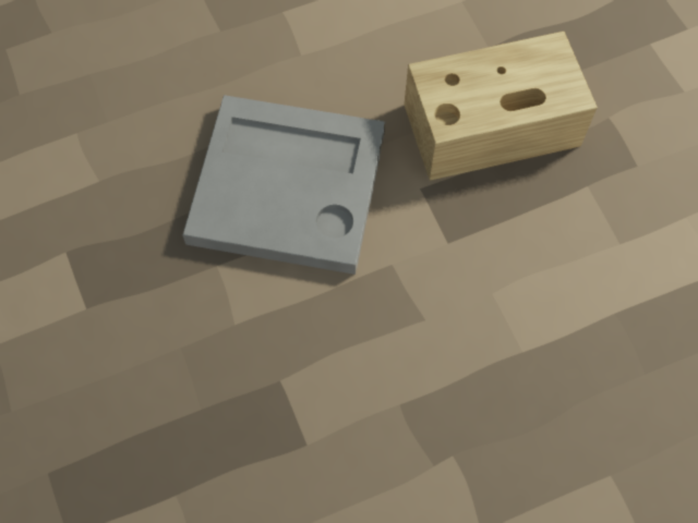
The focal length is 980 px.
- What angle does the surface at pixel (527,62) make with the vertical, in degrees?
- approx. 90 degrees
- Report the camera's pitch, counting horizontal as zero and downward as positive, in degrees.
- approx. 65 degrees
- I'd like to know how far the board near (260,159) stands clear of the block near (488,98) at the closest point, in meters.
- approx. 0.02 m
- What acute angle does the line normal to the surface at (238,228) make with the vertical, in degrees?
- approx. 0 degrees
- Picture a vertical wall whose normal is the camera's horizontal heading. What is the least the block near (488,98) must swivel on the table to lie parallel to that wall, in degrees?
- approx. 15 degrees
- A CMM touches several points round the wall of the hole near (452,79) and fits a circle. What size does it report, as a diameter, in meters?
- approx. 0.01 m
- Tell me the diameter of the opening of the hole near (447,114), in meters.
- approx. 0.02 m
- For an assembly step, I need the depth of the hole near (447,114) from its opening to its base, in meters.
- approx. 0.01 m
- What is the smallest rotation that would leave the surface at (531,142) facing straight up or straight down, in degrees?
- approx. 90 degrees
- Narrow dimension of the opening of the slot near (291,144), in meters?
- approx. 0.03 m
